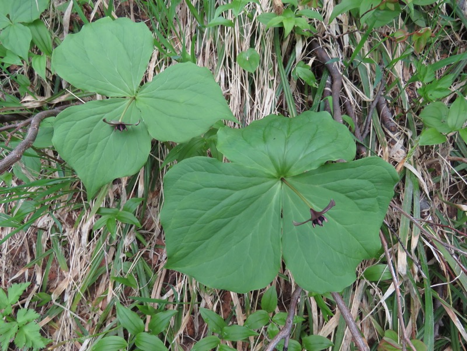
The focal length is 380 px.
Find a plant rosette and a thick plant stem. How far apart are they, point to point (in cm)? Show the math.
Plant rosette: pixel (276, 206), depth ≈ 44.5 cm
Thick plant stem: pixel (296, 192), depth ≈ 43.8 cm
Gap in the image plane ≈ 2.9 cm
Depth gap = 44.5 − 43.8 = 0.7 cm
Distance = √(gap in the image plane² + depth gap²) = √(2.9² + 0.7²) = 3.0 cm
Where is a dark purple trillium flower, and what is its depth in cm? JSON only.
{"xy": [317, 216], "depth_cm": 37.2}
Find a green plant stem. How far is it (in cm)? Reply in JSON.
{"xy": [283, 75], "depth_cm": 58.3}
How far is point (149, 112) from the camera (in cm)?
47.2
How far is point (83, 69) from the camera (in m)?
0.486
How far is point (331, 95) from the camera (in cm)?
58.7
